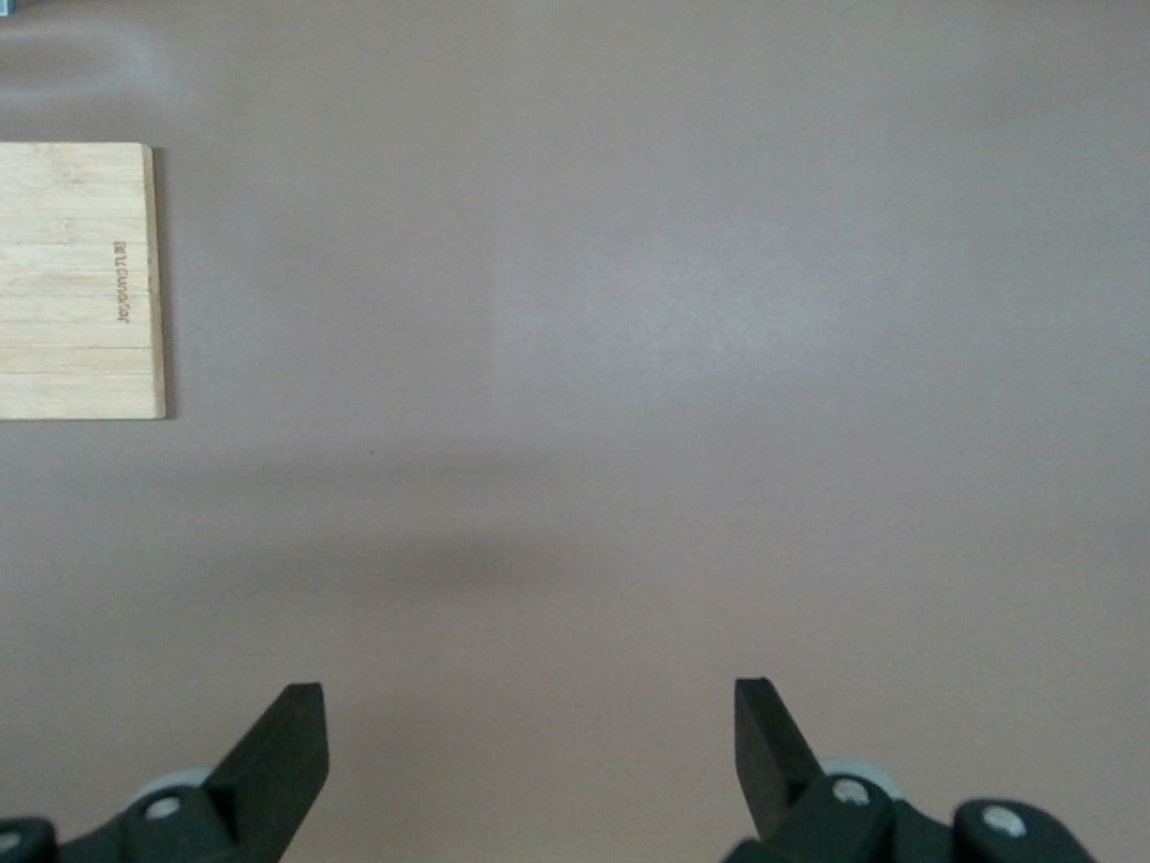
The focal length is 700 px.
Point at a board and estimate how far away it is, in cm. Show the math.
Position in the image: (81, 346)
Opposite edges: (82, 144), (82, 418)
Size in pixels = 418 − 144 = 274 px
Physical size ≈ 23.6 cm
Depth = focal length × physical size ÷ size in pixels = 700 × 23.6 ÷ 274 = 60.3 cm
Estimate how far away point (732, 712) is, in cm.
64.6
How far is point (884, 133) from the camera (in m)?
0.596
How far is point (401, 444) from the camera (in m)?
0.626
